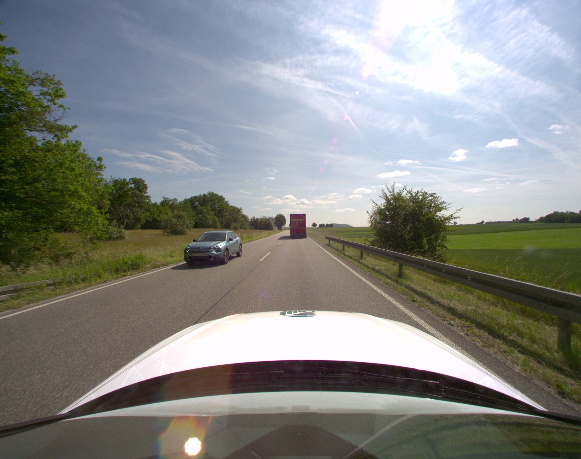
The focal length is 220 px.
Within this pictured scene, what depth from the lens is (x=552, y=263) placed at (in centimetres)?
1776

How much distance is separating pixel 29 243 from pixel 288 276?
9.84 metres

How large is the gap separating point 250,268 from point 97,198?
8.46 meters

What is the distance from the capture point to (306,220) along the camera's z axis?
33686 mm

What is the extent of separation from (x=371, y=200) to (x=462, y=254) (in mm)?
17359

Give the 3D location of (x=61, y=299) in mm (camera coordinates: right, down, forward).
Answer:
(-5677, 1702, 5296)

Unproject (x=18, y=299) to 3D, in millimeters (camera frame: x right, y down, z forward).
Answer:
(-6277, 1611, 4949)

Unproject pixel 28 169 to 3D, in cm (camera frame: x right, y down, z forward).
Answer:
(-1204, -261, 985)

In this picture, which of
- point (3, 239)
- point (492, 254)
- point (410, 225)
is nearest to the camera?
point (3, 239)

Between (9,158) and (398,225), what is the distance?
19.4 metres

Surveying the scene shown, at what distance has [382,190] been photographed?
14.9m

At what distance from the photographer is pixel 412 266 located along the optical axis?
5692 millimetres

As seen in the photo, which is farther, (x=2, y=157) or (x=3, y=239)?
(x=2, y=157)

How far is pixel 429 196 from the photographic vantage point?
1597cm

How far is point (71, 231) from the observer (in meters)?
12.6

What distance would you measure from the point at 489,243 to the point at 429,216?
135 ft

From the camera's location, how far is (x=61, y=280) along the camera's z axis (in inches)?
232

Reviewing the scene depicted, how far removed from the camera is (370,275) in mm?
6982

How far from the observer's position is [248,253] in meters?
14.2

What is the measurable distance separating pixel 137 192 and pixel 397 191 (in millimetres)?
70687

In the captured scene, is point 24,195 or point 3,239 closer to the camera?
point 3,239

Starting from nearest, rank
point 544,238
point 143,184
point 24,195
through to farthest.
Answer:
point 24,195, point 544,238, point 143,184

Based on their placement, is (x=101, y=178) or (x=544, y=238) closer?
(x=101, y=178)
